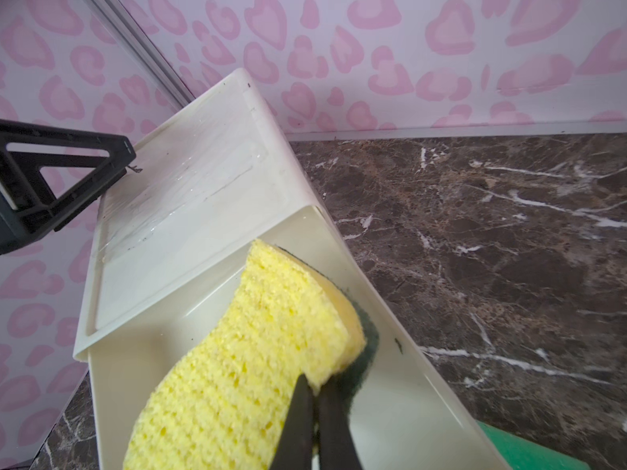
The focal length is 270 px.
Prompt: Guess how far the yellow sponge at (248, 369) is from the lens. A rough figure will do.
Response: Its depth is about 10 cm.

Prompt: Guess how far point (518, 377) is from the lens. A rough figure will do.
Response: Its depth is about 26 cm.

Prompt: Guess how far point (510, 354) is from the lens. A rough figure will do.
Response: Its depth is about 27 cm.

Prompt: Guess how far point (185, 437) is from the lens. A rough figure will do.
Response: Its depth is about 9 cm.

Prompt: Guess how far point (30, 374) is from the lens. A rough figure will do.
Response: Its depth is about 48 cm.

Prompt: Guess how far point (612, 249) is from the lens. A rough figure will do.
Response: Its depth is about 27 cm.

